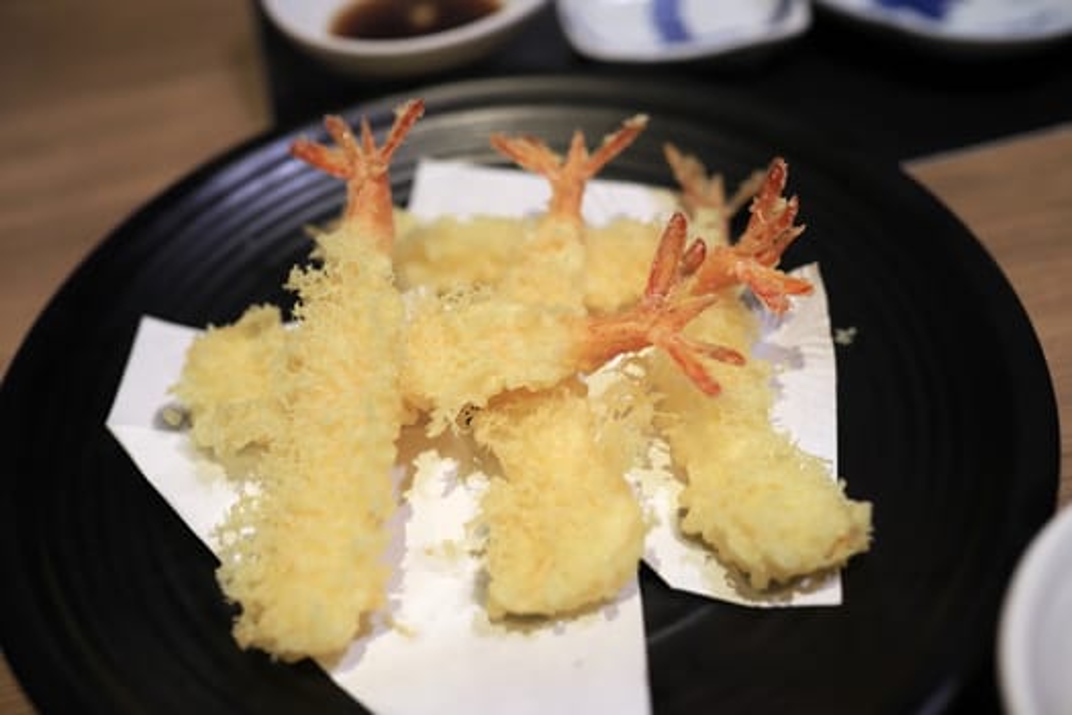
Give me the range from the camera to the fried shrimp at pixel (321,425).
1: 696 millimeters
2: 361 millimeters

2: 361 millimeters

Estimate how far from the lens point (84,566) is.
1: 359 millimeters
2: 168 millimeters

1: 359 millimeters

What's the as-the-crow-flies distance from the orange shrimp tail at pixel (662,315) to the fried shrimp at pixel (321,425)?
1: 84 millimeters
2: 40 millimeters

1: 84 millimeters

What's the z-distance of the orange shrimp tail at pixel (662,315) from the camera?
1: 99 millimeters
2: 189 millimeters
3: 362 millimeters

3: 362 millimeters

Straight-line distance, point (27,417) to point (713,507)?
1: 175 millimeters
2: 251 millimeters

1: 175 millimeters

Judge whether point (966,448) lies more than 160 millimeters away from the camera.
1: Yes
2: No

1: Yes

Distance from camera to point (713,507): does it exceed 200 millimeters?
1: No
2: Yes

2: Yes

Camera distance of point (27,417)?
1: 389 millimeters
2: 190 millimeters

1: 389 millimeters

